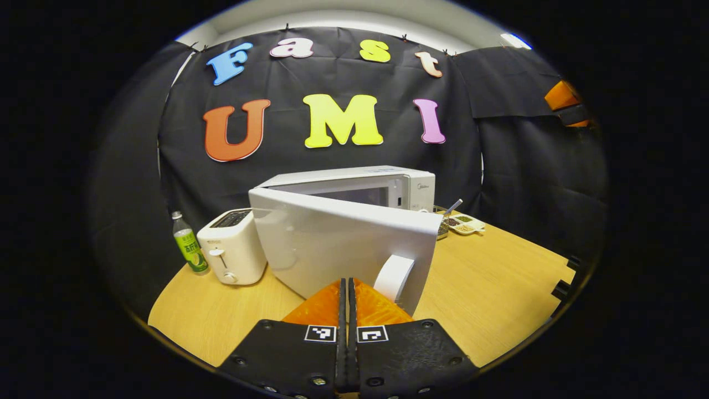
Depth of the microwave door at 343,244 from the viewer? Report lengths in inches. The camera is 6.5 inches from the microwave door at 343,244.
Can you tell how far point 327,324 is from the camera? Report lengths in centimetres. Its depth is about 7.5 centimetres.
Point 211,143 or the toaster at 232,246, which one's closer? The toaster at 232,246 is in front.
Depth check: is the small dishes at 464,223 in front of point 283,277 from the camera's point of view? No.
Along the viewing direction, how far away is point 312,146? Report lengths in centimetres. Roughly 67.4 centimetres.
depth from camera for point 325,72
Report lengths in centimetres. It's 60.1 centimetres away.
